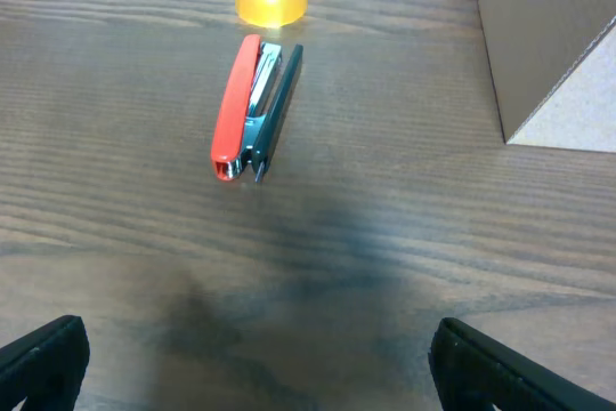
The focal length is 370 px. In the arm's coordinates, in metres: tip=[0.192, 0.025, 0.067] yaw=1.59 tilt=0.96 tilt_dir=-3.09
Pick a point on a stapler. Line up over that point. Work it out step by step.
Stapler: pixel (246, 127)
Spot straight below the gripper: (262, 368)
Error right in the image ≈ -0.008 m
Error up in the image ≈ 0.121 m
Image right, in the arm's axes = (cos(yaw), sin(yaw)) = (cos(1.59), sin(1.59)) = (-0.019, 1.000)
Image up, in the arm's axes = (-sin(yaw), cos(yaw)) = (-1.000, -0.019)
Move = error right × image right + error up × image up = -0.008 × (-0.019, 1.000) + 0.121 × (-1.000, -0.019) = (-0.121, -0.010) m
New position = tip + move = (0.192, 0.025) + (-0.121, -0.010) = (0.071, 0.015) m
Distance to move = √((-0.121)² + (-0.010)²) = 0.121 m
Already lined up (within 0.02 m)? 0.121 ≥ 0.02, so no
